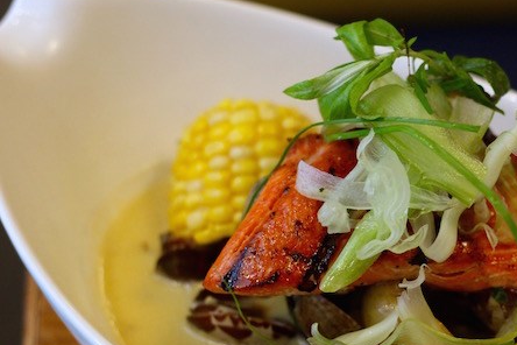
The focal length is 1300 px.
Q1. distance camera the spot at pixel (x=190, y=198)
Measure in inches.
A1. 17.7 in.

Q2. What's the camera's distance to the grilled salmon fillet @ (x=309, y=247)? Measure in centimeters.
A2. 38.2 cm.

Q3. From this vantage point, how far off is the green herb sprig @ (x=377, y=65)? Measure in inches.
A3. 15.0 in.

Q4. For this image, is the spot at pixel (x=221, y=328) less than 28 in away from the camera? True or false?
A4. True.

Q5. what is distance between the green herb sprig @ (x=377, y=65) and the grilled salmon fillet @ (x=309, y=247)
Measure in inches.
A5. 2.2 in.

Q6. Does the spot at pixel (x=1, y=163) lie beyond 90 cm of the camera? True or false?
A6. False.

